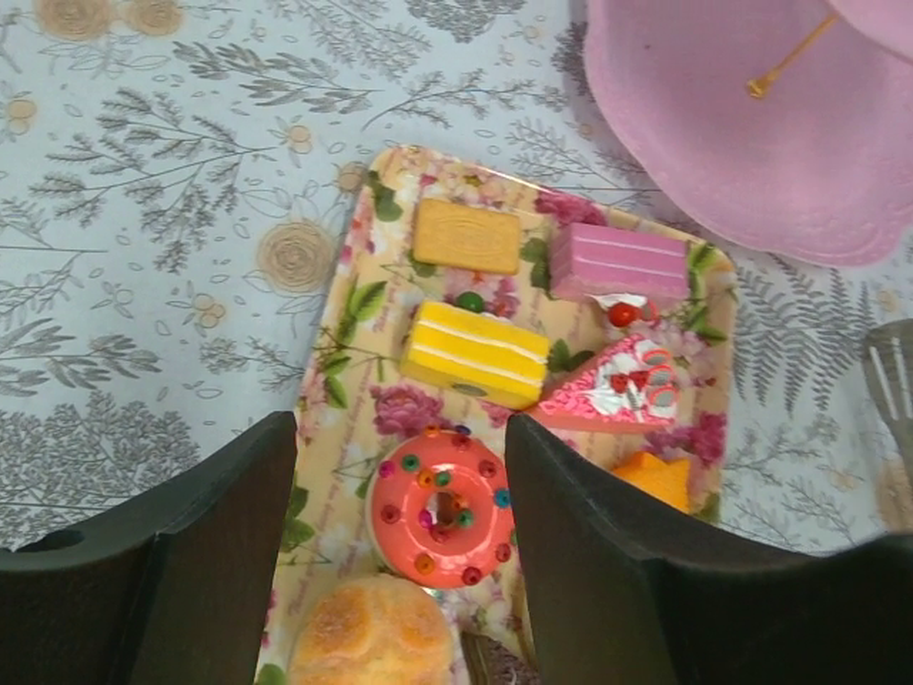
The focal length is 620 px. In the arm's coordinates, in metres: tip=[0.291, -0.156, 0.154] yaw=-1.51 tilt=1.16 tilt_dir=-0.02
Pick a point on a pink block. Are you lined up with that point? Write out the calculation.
Pink block: pixel (607, 260)
Where the gripper would land if lowered vertically: (346, 472)
Gap right in the image ≈ 0.126 m
Gap up in the image ≈ 0.105 m
Image right, in the arm's axes = (cos(yaw), sin(yaw)) = (cos(-1.51), sin(-1.51)) = (0.061, -0.998)
Image up, in the arm's axes = (-sin(yaw), cos(yaw)) = (0.998, 0.061)
Move = gap right × image right + gap up × image up = 0.126 × (0.061, -0.998) + 0.105 × (0.998, 0.061) = (0.112, -0.119) m
New position = tip + move = (0.291, -0.156) + (0.112, -0.119) = (0.403, -0.275) m
Distance to move = √(0.112² + (-0.119)²) = 0.163 m
Lined up (within 0.02 m)? 0.163 ≥ 0.02, so no
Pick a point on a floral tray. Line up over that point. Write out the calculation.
Floral tray: pixel (364, 410)
Where the gripper would land if lowered vertically: (346, 472)
Gap right in the image ≈ 0.008 m
Gap up in the image ≈ 0.030 m
Image right, in the arm's axes = (cos(yaw), sin(yaw)) = (cos(-1.51), sin(-1.51)) = (0.061, -0.998)
Image up, in the arm's axes = (-sin(yaw), cos(yaw)) = (0.998, 0.061)
Move = gap right × image right + gap up × image up = 0.008 × (0.061, -0.998) + 0.030 × (0.998, 0.061) = (0.030, -0.006) m
New position = tip + move = (0.291, -0.156) + (0.030, -0.006) = (0.321, -0.162) m
Distance to move = √(0.030² + (-0.006)²) = 0.031 m
Already lined up (within 0.02 m)? 0.031 ≥ 0.02, so no
